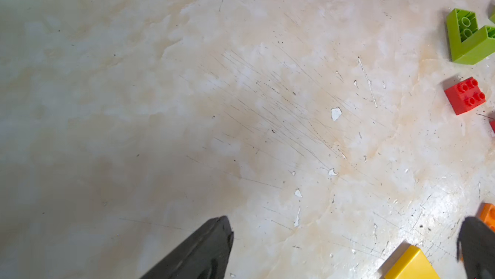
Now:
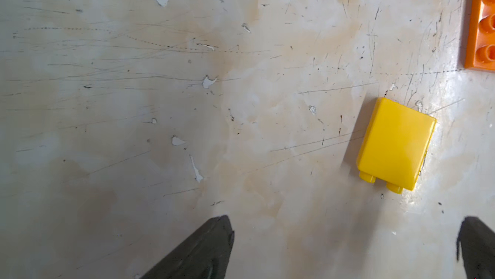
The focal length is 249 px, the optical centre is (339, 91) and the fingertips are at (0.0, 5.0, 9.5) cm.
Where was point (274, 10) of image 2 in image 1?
[382, 159]
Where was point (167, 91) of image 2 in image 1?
[309, 162]
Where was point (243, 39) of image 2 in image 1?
[360, 163]
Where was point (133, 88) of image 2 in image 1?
[294, 148]
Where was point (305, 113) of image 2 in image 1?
[370, 226]
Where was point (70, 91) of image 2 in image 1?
[264, 127]
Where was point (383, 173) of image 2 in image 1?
out of view
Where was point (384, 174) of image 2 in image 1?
out of view
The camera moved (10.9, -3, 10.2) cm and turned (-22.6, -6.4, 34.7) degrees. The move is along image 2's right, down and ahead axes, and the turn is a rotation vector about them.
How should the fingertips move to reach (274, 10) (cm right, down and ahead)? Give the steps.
Same point in image 1: (382, 159)
Lens distortion: small
Without the rotation = (382, 159) rotated by (22.6, 6.4, -34.7) degrees = (412, 19)
Parallax in x = 412 - 274 = 138 px
Pixels from centre = 412 - 339 = 73 px
Depth = (focal length * move right - pixels from centre * move ahead) / parallax = (249 * 10.9 - 73 * 10.2) / 138 = (2714.1 - 744.6) / 138 = 1969.5 / 138 = 14.3 cm
Right of the camera ≈ -3.8 cm
Down from the camera ≈ -4.4 cm
From the fingertips = (right, down, depth) - fingertips = (-3.8, -4.4, 14.3) - (0.0, 5.0, 9.5) = (-3.8, -9.4, 4.8) cm
Is that point where the fingertips would close? no
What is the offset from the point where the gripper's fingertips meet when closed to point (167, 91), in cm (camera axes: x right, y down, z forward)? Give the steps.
Same point in image 1: (309, 162)
Lens distortion: small
Without the rotation = (309, 162) rotated by (22.6, 6.4, -34.7) degrees = (352, 64)
Parallax in x = 352 - 167 = 185 px
Pixels from centre = 352 - 339 = 13 px
Depth = (focal length * move right - pixels from centre * move ahead) / parallax = (249 * 10.9 - 13 * 10.2) / 185 = (2714.1 - 132.6) / 185 = 2581.5 / 185 = 14.0 cm
Right of the camera = (x - centre x) * depth / focal length = (167 - 339) * 14.0 / 249 = -9.7 cm
Down from the camera = (y - centre y) * depth / focal length = (91 - 91) * 14.0 / 249 = 0.0 cm
From the fingertips = (right, down, depth) - fingertips = (-9.7, 0.0, 14.0) - (0.0, 5.0, 9.5) = (-9.7, -5.0, 4.5) cm
Is that point where the fingertips would close? no
